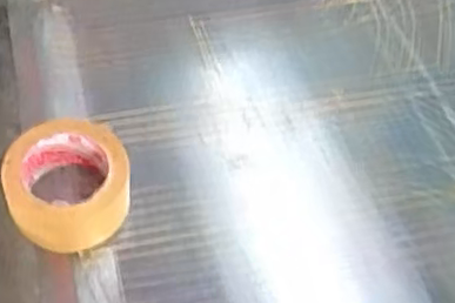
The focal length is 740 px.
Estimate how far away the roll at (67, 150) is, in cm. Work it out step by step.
Edge pixels: (64, 117), (64, 254)
True size ≈ 12.2 cm
Apparent size = 254 - 117 = 137 px
Distance = focal length × true size / apparent size = 740 × 12.2 / 137 = 65.9 cm
